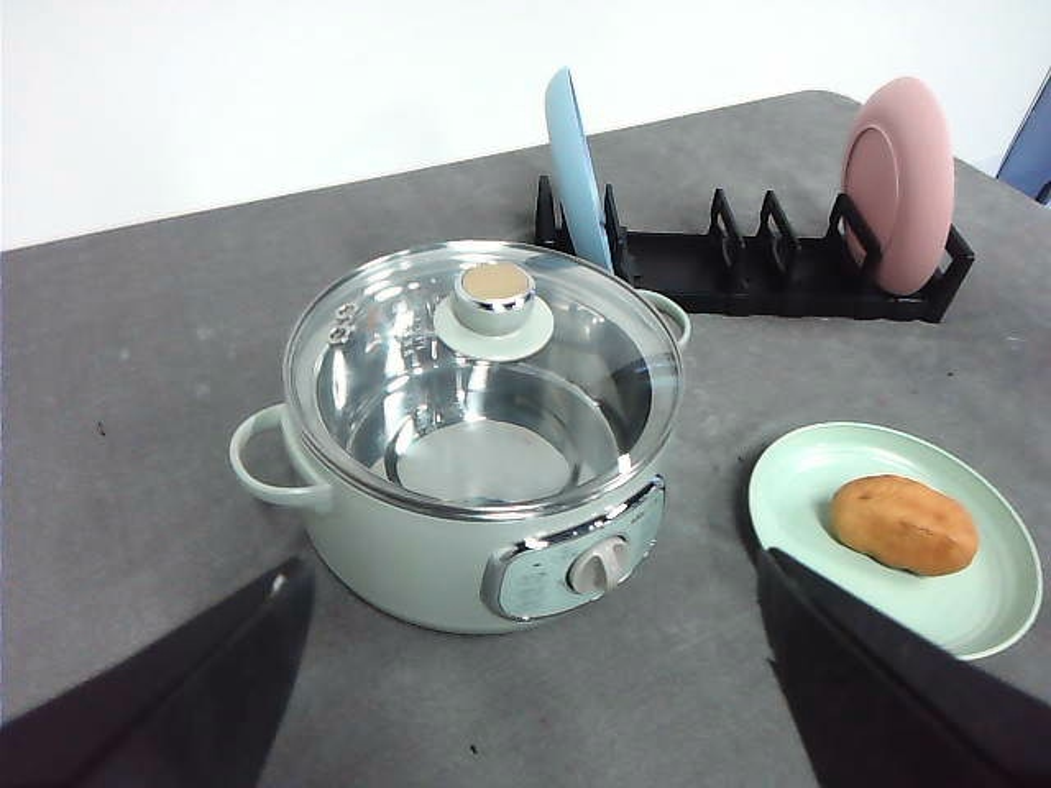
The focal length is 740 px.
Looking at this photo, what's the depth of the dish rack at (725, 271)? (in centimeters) 76.3 centimeters
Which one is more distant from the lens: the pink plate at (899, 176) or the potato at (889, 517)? The pink plate
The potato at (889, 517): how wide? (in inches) 2.4 inches
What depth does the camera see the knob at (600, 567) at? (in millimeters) 407 millimeters
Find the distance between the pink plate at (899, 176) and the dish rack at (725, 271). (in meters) 0.179 meters
